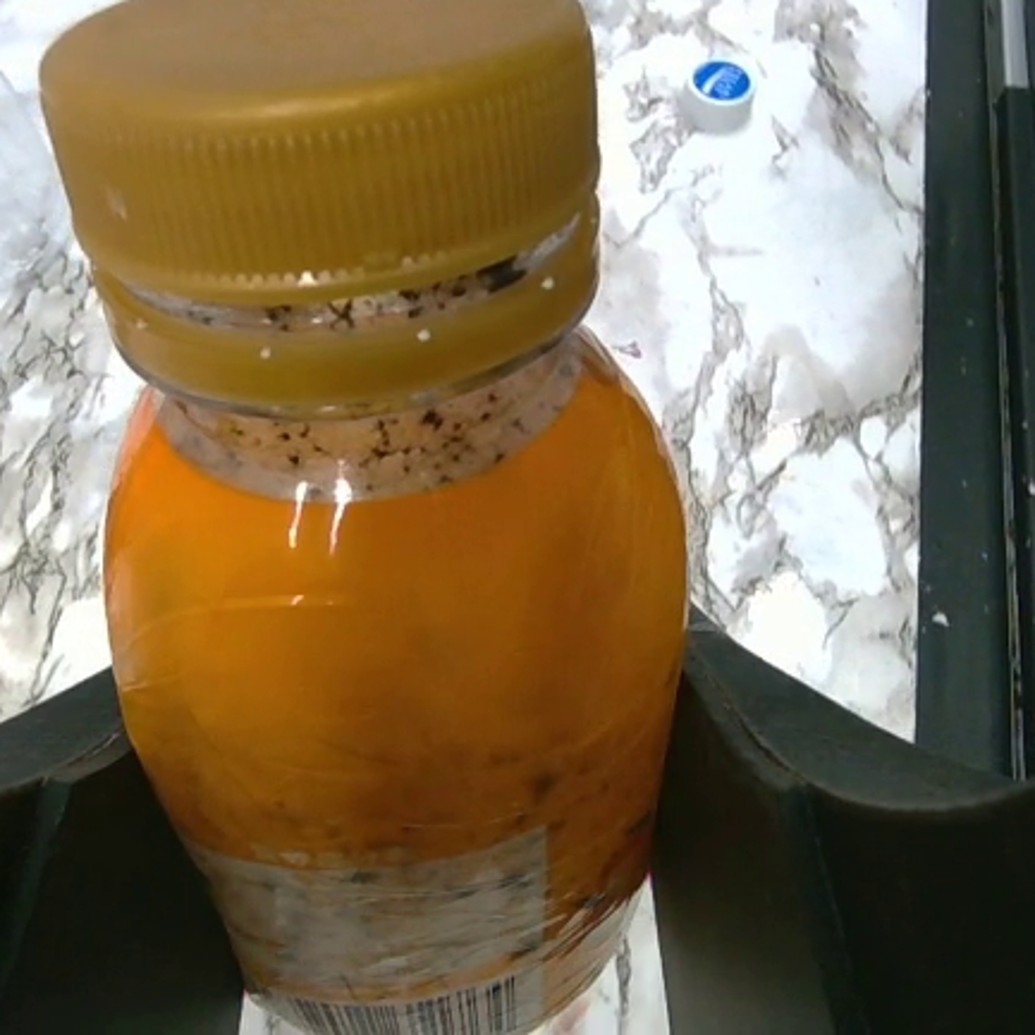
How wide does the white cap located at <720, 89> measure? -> 0.030 meters.
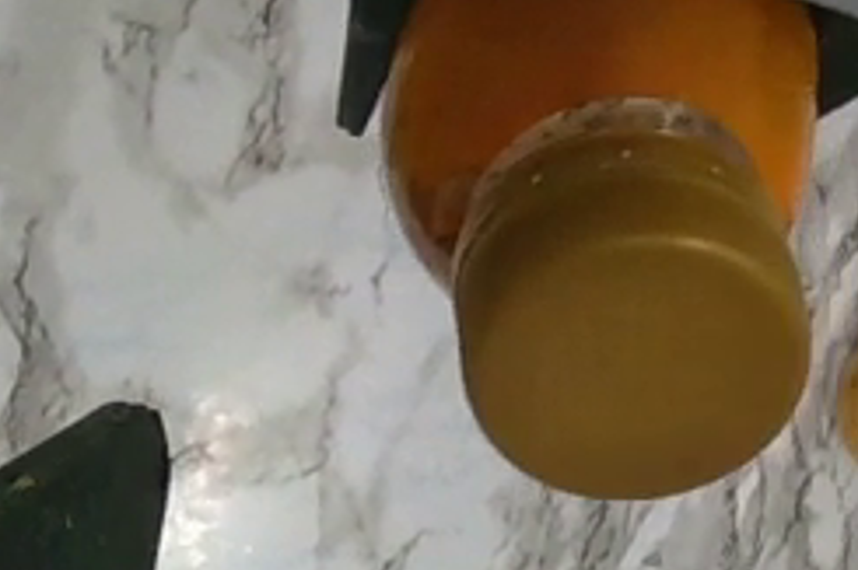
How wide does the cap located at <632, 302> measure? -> 0.037 meters.
